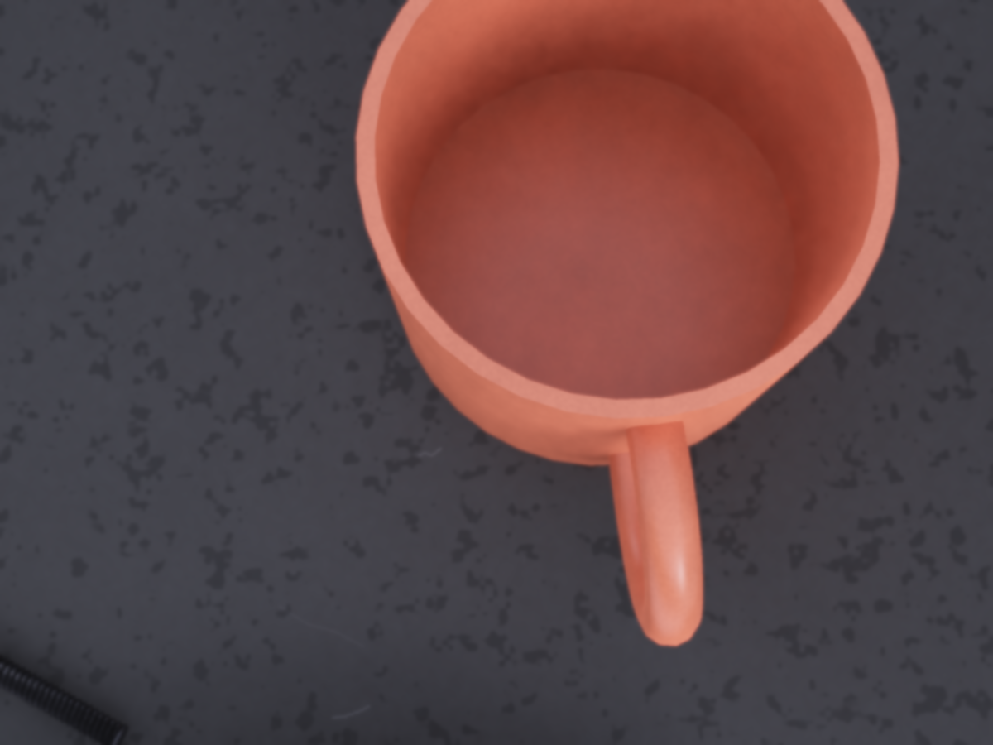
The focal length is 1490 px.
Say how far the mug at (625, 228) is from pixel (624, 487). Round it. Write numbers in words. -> six centimetres
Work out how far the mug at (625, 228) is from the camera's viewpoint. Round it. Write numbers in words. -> thirty-one centimetres
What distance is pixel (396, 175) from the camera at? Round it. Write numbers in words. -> twenty-eight centimetres
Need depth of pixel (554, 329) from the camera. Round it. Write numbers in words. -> thirty-one centimetres
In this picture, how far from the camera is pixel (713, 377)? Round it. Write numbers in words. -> thirty-one centimetres
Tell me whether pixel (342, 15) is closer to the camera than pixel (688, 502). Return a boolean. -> false
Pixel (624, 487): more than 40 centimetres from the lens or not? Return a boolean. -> false
